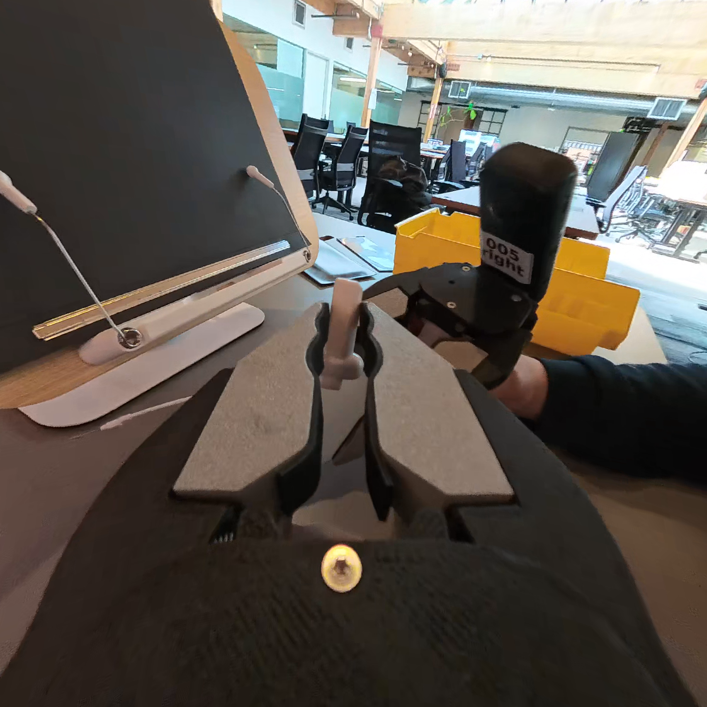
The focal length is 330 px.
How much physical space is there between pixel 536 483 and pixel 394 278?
18.7cm

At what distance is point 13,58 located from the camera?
157 millimetres

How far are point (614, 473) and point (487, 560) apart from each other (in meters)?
0.299

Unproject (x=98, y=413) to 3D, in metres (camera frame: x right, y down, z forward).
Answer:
(-0.186, 0.042, 0.241)

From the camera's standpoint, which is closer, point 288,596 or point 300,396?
point 288,596

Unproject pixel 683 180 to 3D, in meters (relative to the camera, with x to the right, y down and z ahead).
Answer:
(4.778, -2.542, 4.853)

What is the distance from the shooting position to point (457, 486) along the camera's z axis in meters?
0.067

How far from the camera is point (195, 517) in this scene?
0.061 m

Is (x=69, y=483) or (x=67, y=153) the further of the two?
(x=69, y=483)

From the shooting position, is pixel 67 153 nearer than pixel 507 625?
No

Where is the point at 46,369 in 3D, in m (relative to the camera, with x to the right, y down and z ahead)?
(-0.150, 0.007, 0.160)

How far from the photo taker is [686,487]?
0.278 m

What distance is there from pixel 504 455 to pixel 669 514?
0.283 meters

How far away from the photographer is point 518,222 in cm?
17.9

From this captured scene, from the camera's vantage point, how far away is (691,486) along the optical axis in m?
0.281

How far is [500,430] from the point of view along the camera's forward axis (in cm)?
7.9

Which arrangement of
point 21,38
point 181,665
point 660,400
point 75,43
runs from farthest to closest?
point 660,400
point 75,43
point 21,38
point 181,665

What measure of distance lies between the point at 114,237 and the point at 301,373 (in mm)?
174

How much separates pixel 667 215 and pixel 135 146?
660.5 centimetres

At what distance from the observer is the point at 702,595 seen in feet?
0.691

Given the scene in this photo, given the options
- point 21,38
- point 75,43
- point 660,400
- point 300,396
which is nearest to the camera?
point 300,396

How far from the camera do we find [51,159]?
16.6 cm

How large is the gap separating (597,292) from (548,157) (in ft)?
0.903
